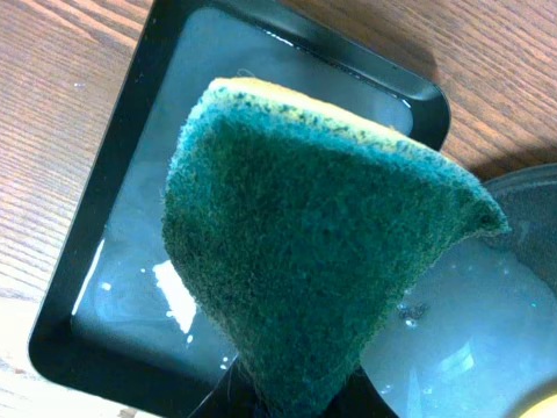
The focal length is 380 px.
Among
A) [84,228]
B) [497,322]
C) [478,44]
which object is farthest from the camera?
[497,322]

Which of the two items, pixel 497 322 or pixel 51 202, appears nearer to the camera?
pixel 51 202

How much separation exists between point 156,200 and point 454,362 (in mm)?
267

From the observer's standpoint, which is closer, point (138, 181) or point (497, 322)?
point (138, 181)

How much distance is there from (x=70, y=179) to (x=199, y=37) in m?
0.13

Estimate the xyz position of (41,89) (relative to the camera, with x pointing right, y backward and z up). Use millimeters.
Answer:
(-155, -252, 78)

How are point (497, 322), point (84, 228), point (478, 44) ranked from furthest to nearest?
point (497, 322) → point (478, 44) → point (84, 228)

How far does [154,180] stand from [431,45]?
21.4cm

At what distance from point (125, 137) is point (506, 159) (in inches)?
10.67

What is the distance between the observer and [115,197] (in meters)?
0.26

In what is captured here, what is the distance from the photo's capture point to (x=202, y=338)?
0.944ft

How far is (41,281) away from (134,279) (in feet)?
0.22

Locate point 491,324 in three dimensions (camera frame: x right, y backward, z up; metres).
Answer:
(0.173, -0.296, -0.094)

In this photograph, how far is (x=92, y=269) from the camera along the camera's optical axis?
0.27m

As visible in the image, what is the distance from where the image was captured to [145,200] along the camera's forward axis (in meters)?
0.27

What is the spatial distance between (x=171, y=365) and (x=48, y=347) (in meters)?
0.08

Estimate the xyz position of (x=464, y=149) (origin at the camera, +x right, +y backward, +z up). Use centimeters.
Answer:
(13.8, -27.4, 4.4)

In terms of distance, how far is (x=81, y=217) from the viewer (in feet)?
0.76

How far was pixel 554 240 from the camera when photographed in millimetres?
283

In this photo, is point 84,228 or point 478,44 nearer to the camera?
point 84,228

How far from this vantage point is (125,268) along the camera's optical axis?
0.899 feet

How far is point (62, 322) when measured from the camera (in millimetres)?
269

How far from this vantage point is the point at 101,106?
0.838ft
